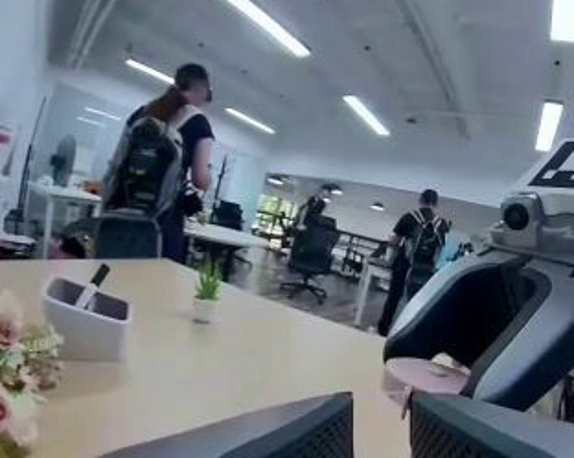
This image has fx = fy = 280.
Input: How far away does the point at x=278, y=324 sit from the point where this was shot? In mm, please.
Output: approximately 637 millimetres
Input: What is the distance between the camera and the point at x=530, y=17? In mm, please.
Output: approximately 1649 millimetres
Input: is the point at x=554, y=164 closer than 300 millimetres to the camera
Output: yes
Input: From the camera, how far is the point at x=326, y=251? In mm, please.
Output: approximately 3804 millimetres
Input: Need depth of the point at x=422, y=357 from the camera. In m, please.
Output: approximately 0.132 metres
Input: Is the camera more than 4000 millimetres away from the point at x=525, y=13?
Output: no
